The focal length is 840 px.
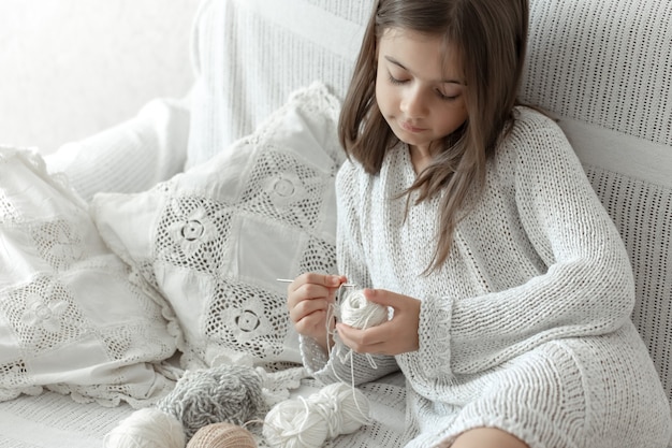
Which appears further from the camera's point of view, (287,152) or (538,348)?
(287,152)

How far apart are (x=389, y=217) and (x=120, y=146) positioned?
2.26ft

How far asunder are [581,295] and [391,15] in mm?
464

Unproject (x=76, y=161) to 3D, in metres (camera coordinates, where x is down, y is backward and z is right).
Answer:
(-0.12, -1.68, -0.52)

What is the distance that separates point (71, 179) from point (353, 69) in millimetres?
611

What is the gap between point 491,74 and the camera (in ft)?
3.80

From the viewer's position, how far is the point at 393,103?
121cm

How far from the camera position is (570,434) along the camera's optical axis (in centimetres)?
98

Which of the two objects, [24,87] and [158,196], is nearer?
[158,196]

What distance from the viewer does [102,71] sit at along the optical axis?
90.4 inches

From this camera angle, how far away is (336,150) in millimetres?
1562

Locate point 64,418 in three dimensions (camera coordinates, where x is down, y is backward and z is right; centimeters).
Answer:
(30, -130, -42)

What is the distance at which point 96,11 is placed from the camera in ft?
7.36

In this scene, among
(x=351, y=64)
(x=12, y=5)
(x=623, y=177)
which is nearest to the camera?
(x=623, y=177)

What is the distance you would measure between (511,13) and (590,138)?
0.89 ft

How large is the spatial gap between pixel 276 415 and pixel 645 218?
2.07 ft

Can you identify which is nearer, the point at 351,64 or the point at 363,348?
the point at 363,348

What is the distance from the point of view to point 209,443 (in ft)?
3.71

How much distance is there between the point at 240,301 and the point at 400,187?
34 cm

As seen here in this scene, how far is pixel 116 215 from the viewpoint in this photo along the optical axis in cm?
148

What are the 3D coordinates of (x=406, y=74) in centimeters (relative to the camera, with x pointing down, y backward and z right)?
(-21, -118, 10)

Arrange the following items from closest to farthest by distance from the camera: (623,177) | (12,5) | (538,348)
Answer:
1. (538,348)
2. (623,177)
3. (12,5)

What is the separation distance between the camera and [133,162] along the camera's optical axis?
172cm
